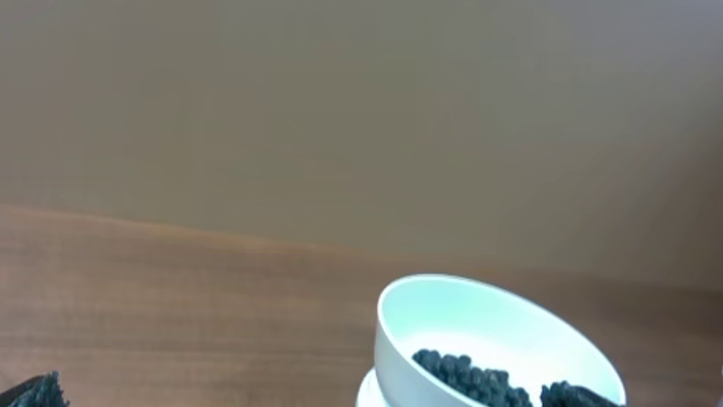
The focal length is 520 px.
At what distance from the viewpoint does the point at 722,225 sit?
2.797ft

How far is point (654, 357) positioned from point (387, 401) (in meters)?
0.458

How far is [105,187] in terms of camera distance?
0.572 metres

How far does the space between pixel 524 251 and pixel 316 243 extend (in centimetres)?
31.2

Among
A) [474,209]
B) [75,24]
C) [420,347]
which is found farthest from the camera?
[474,209]

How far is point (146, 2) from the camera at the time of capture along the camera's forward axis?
0.512m

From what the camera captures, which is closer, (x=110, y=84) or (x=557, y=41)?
(x=110, y=84)

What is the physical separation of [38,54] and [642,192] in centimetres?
80.0

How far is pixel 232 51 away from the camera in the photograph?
0.554 metres

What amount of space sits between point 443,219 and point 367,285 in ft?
0.549

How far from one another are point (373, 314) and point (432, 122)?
25.1 centimetres

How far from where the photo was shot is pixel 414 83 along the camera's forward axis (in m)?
0.623

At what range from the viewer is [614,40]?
67.1 centimetres

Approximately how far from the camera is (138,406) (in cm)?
34.0

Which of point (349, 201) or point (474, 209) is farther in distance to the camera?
point (474, 209)

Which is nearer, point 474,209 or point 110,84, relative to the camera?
point 110,84

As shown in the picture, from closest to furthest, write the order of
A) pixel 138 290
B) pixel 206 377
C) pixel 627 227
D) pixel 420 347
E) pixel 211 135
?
pixel 206 377, pixel 420 347, pixel 138 290, pixel 211 135, pixel 627 227

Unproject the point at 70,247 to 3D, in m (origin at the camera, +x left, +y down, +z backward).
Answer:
(0.297, 0.045, -0.500)

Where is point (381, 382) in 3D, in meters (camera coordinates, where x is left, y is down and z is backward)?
(-0.013, 0.119, -0.339)

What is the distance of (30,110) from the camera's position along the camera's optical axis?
520mm

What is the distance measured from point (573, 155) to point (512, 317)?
37.1 centimetres

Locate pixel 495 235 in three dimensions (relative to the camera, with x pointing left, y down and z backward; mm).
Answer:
(-187, 46, -745)

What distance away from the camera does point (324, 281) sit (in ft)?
1.925
